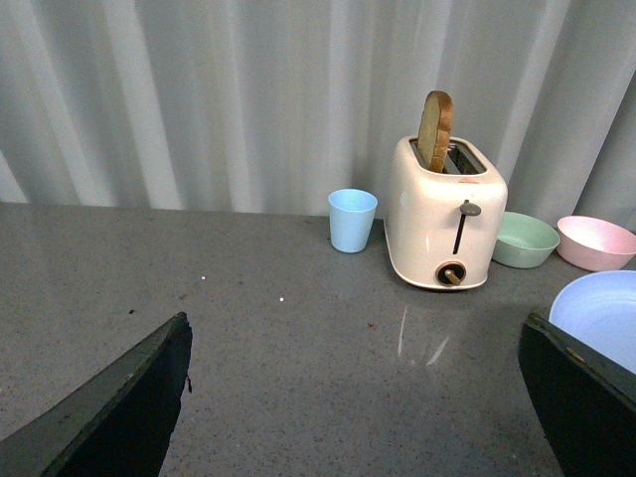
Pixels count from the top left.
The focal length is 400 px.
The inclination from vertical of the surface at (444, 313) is 90 degrees.
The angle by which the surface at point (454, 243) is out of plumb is 4 degrees.
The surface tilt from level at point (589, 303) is 55 degrees.
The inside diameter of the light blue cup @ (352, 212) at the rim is 75 millimetres.
